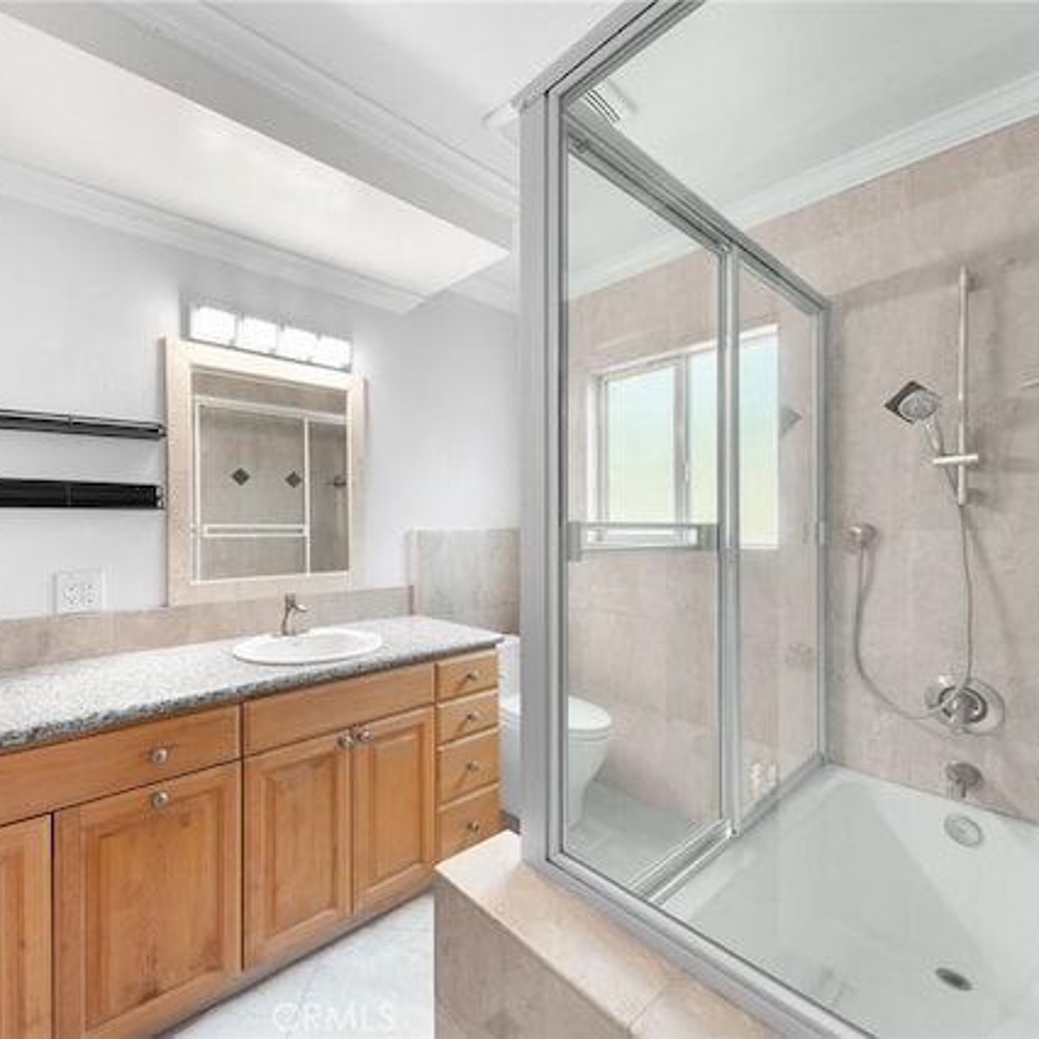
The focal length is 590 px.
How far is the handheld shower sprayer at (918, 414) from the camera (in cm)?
159.2
